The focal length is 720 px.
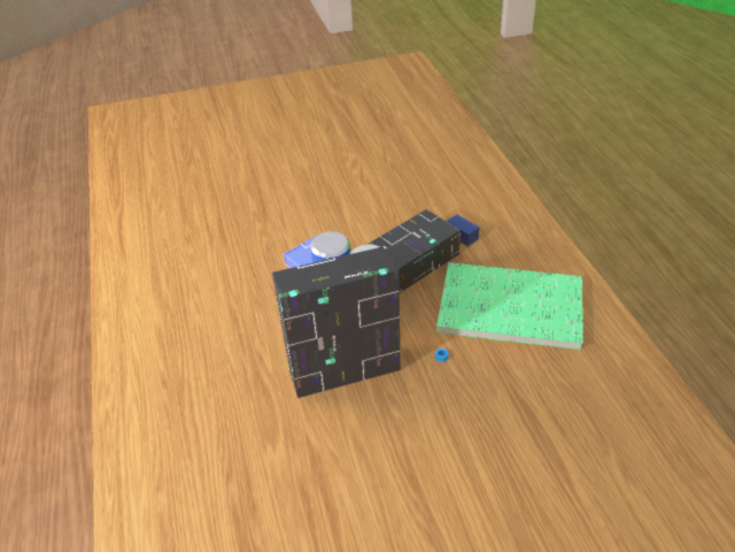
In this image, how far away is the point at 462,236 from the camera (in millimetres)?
1368

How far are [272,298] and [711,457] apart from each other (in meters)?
0.744

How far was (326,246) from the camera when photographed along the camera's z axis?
1.199 metres

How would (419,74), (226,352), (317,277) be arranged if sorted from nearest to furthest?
(317,277)
(226,352)
(419,74)

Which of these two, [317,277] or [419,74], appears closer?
[317,277]

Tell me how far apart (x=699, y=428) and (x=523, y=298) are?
344 mm

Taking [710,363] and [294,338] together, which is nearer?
[294,338]

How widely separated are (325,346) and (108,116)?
1.050m

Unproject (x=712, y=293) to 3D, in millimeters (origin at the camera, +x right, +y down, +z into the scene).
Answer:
(1013, 52, 2103)

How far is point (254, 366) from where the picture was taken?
1175mm

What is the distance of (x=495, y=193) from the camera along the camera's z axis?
1.492 metres

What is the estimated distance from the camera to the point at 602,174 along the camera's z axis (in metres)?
2.568

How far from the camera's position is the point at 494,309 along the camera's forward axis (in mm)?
1223

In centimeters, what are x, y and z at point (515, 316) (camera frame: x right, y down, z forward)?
(24.8, 6.9, 120.9)

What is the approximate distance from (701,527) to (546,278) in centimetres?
48.2

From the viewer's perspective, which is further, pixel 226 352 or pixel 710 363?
pixel 710 363

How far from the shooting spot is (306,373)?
3.575 ft

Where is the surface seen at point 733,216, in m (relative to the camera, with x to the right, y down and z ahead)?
(1.207, -0.195, 2.361)

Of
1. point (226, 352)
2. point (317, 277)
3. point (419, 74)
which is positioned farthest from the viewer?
point (419, 74)

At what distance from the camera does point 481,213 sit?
1446 mm

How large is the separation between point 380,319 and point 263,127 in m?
0.827

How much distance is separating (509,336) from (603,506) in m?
0.315

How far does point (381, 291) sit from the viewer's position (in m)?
1.026
